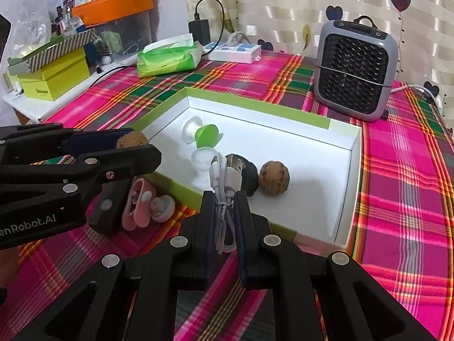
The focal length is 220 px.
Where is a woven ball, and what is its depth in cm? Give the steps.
Pixel: (273, 174)
Edge pixels: (274, 161), (274, 195)
Span in pixels = 195 − 161 = 34 px
Actual span ≈ 3.1 cm
Depth = focal length × actual span / span in pixels = 220 × 3.1 / 34 = 20.1 cm
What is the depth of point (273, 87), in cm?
36.7
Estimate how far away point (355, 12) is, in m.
0.373
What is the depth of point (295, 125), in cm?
25.5
